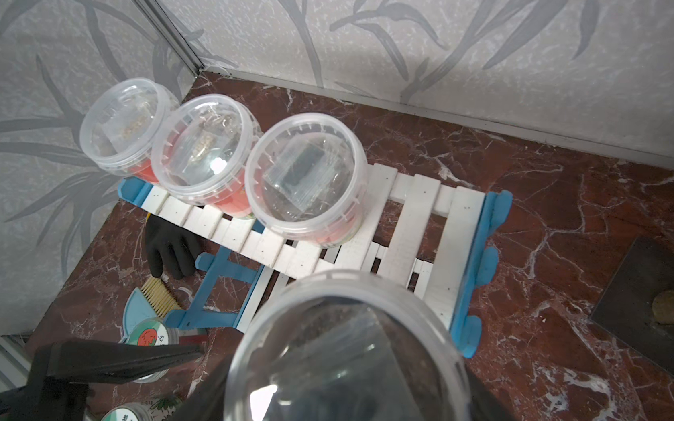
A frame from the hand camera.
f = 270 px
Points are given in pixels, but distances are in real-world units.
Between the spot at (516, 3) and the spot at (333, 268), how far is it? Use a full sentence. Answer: The actual distance between the spot at (333, 268) and the spot at (516, 3) is close to 0.414m.
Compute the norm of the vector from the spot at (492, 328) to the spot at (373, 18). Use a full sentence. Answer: Measured point to point, the spot at (492, 328) and the spot at (373, 18) are 0.496m apart.
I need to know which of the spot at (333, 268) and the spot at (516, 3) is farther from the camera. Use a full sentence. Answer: Comparing the spot at (333, 268) with the spot at (516, 3), the object at greater depth is the spot at (516, 3).
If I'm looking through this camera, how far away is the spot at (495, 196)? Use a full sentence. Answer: From the viewpoint of this photo, the spot at (495, 196) is 0.182m away.
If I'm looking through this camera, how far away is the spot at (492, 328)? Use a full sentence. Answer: Looking through the camera, the spot at (492, 328) is about 0.397m away.
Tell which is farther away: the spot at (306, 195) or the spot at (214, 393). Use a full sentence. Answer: From the camera's viewpoint, the farther of the spot at (306, 195) and the spot at (214, 393) is the spot at (306, 195).
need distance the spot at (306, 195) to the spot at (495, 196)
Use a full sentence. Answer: The Euclidean distance from the spot at (306, 195) to the spot at (495, 196) measures 0.129m.
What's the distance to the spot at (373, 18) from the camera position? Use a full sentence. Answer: The distance from the camera to the spot at (373, 18) is 0.454m.
